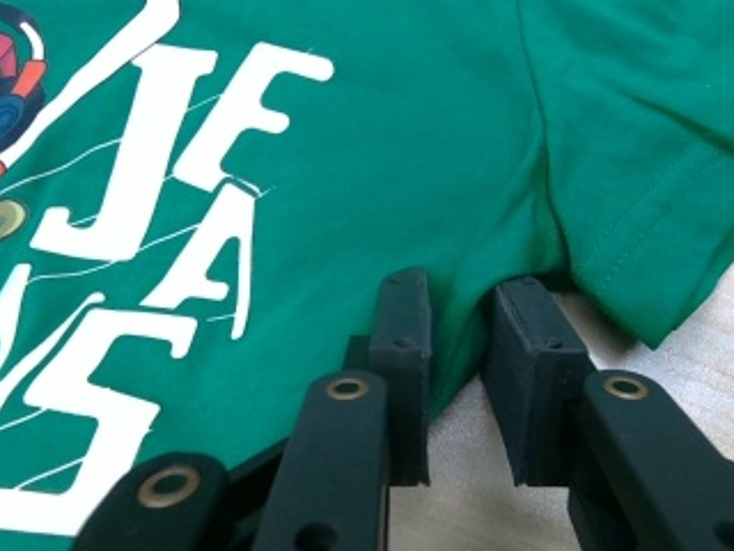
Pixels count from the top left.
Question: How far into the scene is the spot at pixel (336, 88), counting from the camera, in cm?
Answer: About 13.0 centimeters.

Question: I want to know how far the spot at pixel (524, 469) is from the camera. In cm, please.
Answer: About 7.3 centimeters.

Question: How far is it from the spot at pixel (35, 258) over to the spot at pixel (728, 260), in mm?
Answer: About 146 millimeters.

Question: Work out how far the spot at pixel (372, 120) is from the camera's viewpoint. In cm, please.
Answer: About 12.3 centimeters.

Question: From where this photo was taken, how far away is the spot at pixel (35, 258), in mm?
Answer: About 115 millimeters.

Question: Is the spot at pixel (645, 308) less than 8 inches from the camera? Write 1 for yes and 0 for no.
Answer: 1

